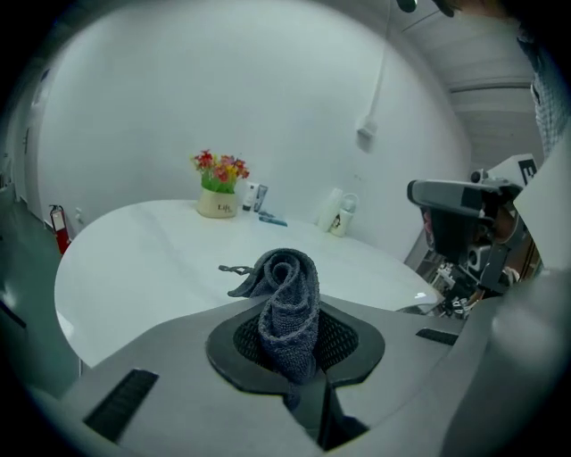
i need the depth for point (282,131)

50 cm.

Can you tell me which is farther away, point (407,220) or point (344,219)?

Point (407,220).

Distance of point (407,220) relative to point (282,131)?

105 cm.

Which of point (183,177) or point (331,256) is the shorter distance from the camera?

Point (331,256).

